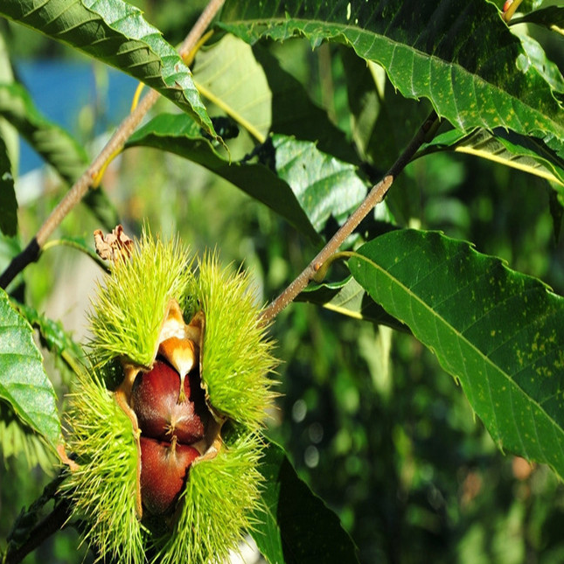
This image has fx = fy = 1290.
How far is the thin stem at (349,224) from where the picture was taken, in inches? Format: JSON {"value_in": 13.5}
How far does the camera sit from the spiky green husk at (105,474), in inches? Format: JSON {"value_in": 12.7}
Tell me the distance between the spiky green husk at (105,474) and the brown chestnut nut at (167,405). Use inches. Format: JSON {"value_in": 0.9}
